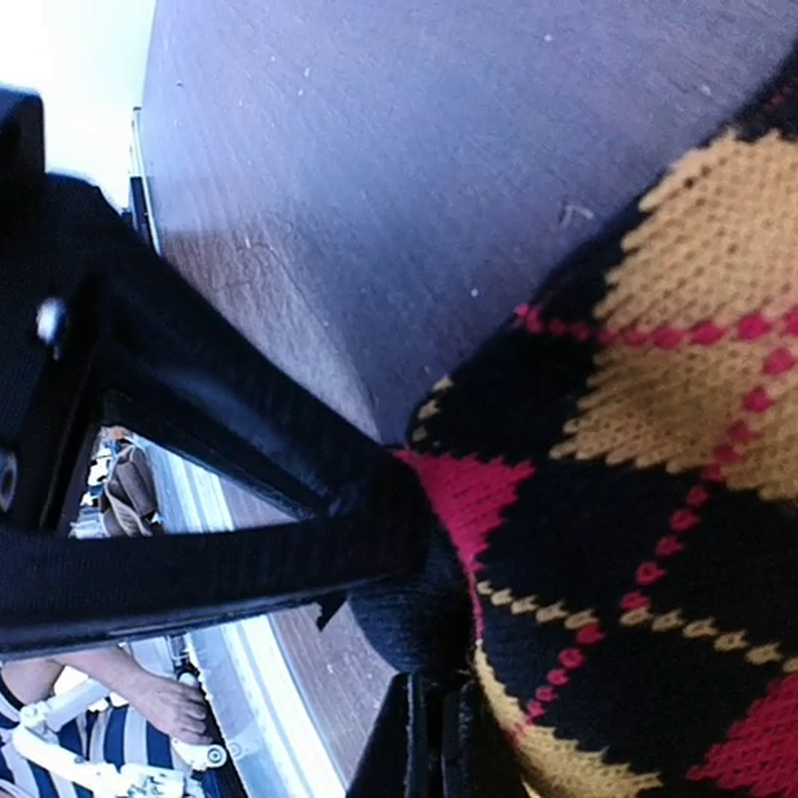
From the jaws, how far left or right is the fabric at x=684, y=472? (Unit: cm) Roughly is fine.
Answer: right 2 centimetres
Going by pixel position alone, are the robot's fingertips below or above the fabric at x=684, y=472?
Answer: below
